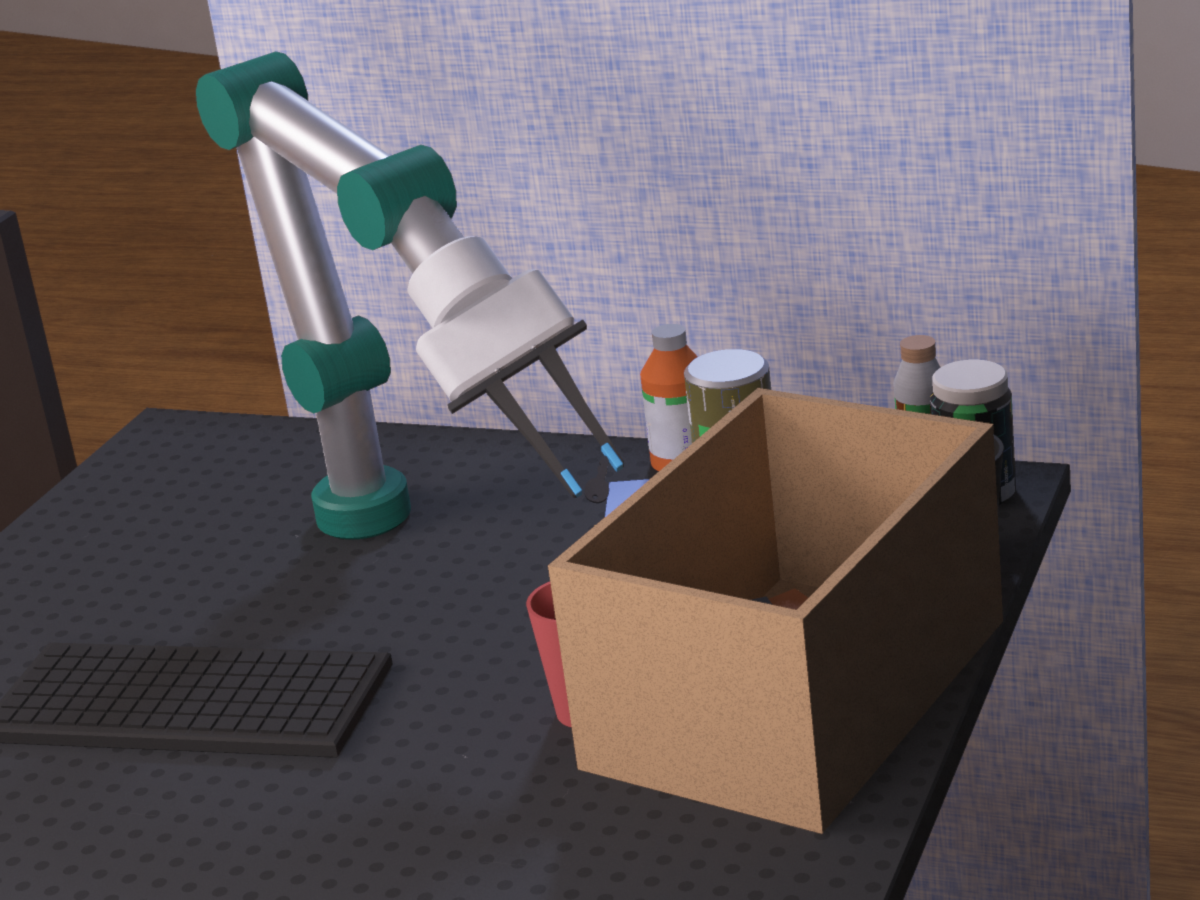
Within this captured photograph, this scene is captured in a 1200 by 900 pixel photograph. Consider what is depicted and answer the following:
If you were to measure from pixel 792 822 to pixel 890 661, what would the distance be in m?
0.135

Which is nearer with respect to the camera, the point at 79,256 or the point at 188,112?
the point at 79,256

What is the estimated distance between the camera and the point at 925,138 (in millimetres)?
2260

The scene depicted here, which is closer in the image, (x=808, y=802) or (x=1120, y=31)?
(x=808, y=802)

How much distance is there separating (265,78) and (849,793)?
2.554 ft

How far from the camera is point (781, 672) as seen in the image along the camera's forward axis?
1568 millimetres

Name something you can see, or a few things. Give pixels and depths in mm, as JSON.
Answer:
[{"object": "bottle", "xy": [666, 394], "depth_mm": 2085}]

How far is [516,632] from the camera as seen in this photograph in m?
1.903

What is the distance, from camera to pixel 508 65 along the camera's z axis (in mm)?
2385

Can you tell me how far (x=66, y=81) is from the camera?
20.225ft

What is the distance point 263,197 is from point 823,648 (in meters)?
0.692

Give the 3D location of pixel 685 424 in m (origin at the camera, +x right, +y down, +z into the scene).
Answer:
(0.076, -0.023, 2.098)

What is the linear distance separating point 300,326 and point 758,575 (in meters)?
0.453

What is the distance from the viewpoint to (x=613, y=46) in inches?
91.88

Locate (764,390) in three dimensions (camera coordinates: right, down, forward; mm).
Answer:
(129, -47, 1855)

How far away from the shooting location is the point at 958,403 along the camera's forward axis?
1.951 meters

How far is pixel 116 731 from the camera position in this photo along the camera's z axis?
5.948 feet

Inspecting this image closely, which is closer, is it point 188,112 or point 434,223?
point 434,223
